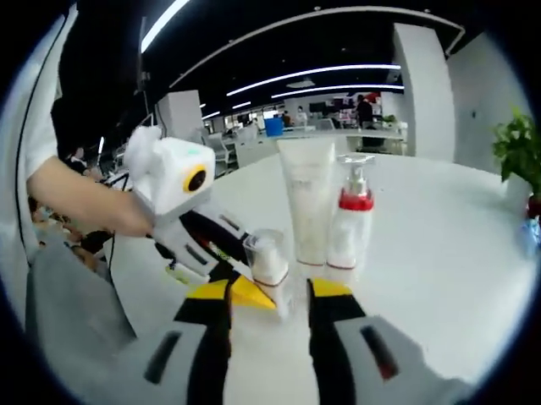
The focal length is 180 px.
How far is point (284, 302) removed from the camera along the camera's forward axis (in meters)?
0.150

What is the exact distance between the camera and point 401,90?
3.693m

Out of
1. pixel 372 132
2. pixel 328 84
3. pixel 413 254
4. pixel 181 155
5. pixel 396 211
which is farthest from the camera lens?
pixel 328 84

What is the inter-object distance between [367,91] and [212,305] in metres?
6.570

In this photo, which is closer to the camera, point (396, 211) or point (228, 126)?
point (396, 211)

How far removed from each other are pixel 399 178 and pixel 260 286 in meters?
0.607

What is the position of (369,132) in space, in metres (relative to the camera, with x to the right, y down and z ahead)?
(1.522, -1.077, 2.266)

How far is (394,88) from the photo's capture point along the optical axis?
3.829 metres

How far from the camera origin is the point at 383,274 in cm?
20.3

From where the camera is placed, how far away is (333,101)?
4145mm

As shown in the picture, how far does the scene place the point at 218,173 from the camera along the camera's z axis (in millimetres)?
3598

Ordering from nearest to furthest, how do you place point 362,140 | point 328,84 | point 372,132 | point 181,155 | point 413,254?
point 181,155
point 413,254
point 372,132
point 362,140
point 328,84

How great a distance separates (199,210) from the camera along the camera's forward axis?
0.179 metres

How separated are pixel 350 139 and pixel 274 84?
12.338 feet

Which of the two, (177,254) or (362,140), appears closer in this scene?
(177,254)

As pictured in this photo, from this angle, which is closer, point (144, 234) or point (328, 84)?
point (144, 234)

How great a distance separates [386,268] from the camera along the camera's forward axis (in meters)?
0.211

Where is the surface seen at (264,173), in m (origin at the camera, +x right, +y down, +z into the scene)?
(-0.026, -0.127, 0.775)

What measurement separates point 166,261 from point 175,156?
28.1 centimetres

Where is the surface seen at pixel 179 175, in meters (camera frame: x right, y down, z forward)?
(-0.069, -0.021, 0.121)

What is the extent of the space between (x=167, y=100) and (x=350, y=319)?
16.985 ft

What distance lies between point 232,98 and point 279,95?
1.518 metres

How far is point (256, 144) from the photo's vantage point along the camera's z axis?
2.808 meters
